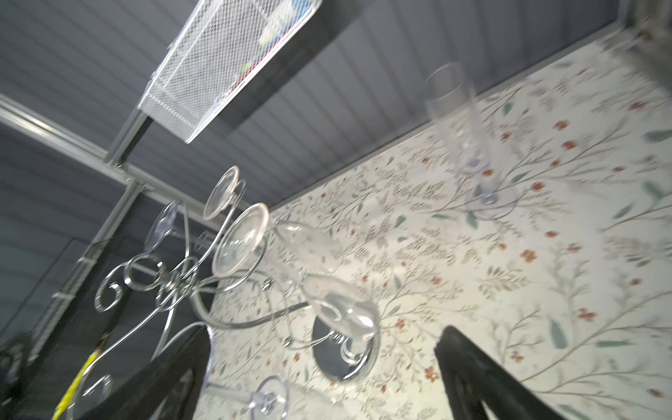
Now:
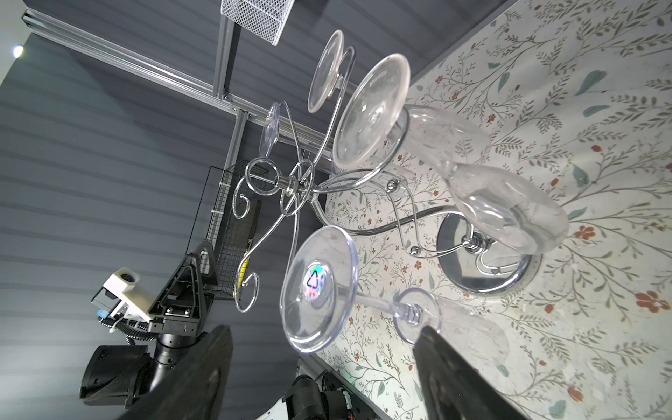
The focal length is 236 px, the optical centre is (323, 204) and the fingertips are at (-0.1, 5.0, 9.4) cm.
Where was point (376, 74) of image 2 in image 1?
[251, 211]
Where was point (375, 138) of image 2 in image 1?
[242, 257]
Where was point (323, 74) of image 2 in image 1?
[220, 191]
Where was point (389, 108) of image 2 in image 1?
[253, 240]
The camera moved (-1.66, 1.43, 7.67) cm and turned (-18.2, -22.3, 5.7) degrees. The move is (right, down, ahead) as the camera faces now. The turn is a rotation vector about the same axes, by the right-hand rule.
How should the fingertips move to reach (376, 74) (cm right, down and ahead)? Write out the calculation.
Same point in image 1: (251, 211)
Lens distortion: small, but non-square pixels can throw off triangulation
Depth: about 15.4 cm
Right of the camera: about 3.5 cm
Down from the camera: about -8.0 cm
From the fingertips = (right, down, depth) - fingertips = (3.5, -8.0, 15.4) - (-0.1, 5.0, 9.4) = (3.6, -13.0, 6.0) cm
If I closed now, would that point be between the fingertips? no
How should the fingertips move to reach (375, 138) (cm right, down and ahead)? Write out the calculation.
Same point in image 1: (242, 257)
Lens distortion: small, but non-square pixels can throw off triangulation
Depth: about 13.3 cm
Right of the camera: about 2.9 cm
Down from the camera: about -3.5 cm
From the fingertips = (right, down, depth) - fingertips = (2.9, -3.5, 13.3) - (-0.1, 5.0, 9.4) = (3.0, -8.5, 3.9) cm
If I closed now, would that point be between the fingertips? no
